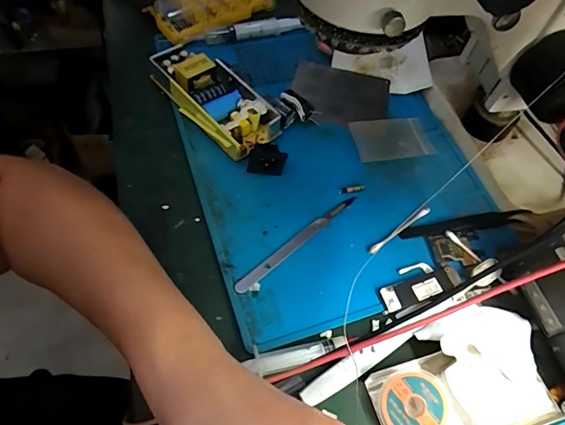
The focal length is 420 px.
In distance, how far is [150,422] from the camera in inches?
10.09

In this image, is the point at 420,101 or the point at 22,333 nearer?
the point at 420,101

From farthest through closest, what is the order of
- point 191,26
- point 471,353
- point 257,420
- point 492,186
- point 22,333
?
point 22,333 → point 191,26 → point 492,186 → point 471,353 → point 257,420

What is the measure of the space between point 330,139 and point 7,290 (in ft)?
2.810

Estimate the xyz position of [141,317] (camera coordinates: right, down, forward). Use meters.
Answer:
(-0.076, 0.056, 0.225)

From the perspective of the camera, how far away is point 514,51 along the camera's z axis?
284 mm

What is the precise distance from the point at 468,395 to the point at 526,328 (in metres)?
0.069

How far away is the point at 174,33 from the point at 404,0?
289mm

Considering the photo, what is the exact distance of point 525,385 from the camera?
0.957 feet

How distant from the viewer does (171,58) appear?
0.391m

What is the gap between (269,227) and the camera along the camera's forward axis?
340 mm

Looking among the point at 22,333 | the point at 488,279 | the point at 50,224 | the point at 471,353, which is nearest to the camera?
the point at 50,224

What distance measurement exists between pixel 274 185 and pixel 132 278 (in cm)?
15.3

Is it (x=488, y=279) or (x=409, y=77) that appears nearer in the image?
(x=488, y=279)

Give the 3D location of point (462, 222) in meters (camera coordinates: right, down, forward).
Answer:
(0.152, 0.008, 0.352)

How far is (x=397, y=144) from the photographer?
39.4 centimetres

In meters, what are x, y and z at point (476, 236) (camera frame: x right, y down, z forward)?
(0.162, 0.020, 0.349)

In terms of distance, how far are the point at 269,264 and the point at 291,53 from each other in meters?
0.251

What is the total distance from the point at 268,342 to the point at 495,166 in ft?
0.831

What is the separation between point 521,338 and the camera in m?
0.302

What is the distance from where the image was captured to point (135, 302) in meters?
0.231

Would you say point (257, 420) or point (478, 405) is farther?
point (478, 405)

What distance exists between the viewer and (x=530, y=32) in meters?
0.270
